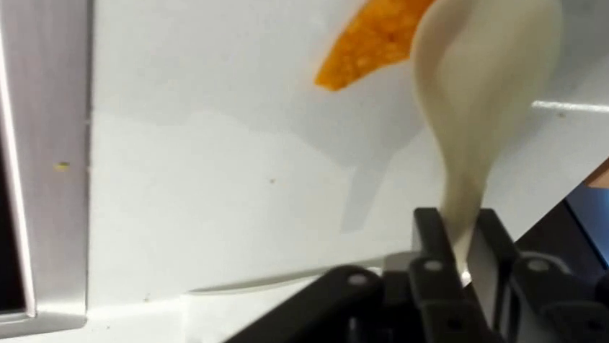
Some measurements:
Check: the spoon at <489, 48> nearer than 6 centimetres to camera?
no
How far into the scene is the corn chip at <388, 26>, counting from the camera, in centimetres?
12.9 centimetres
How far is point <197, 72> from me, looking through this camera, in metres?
0.130 metres
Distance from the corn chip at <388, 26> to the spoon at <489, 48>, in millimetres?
28 millimetres
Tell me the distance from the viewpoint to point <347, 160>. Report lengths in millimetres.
173 millimetres
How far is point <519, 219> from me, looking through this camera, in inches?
9.6 inches
